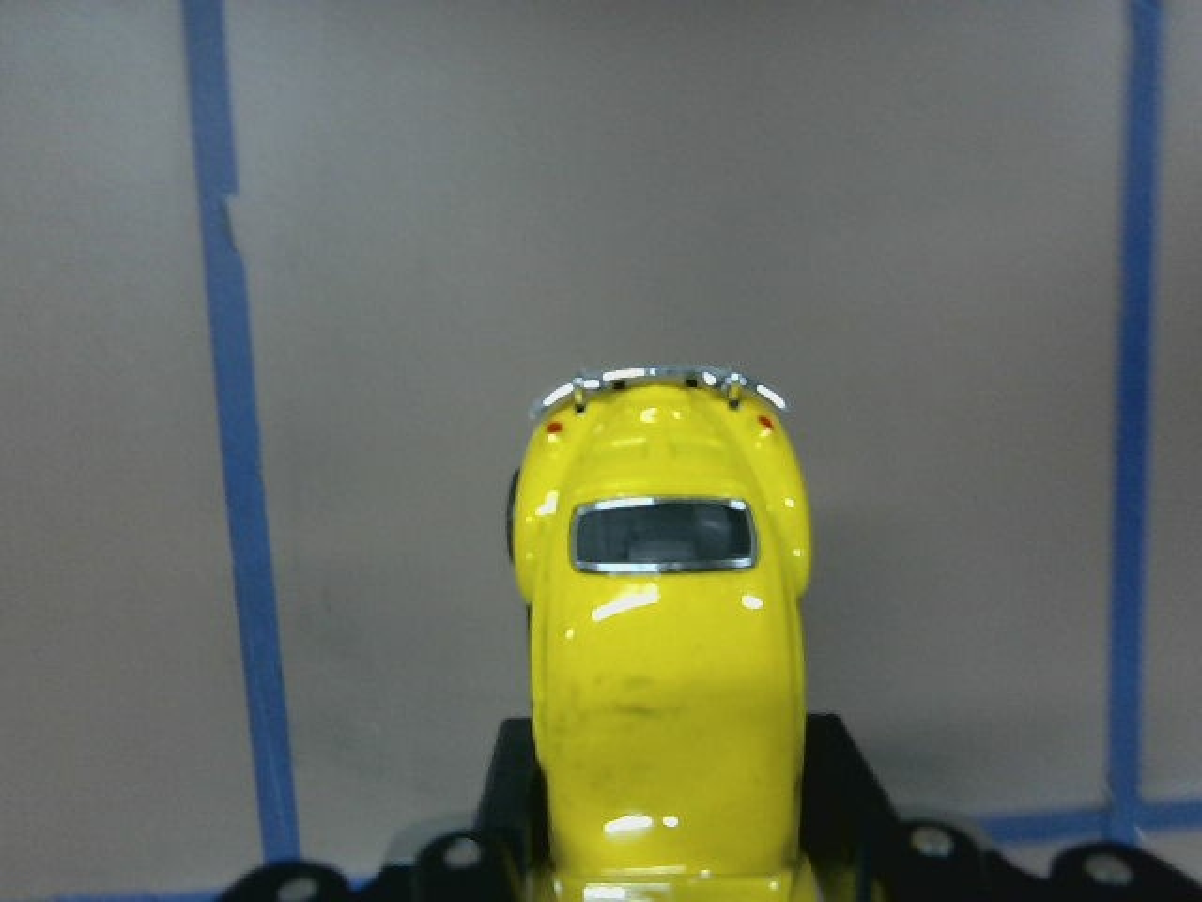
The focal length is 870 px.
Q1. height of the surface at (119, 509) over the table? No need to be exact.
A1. It's 0.00 m up.

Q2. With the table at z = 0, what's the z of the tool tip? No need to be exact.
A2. The drop is 0.12 m.

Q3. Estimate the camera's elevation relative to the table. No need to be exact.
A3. The camera is at 0.27 m.

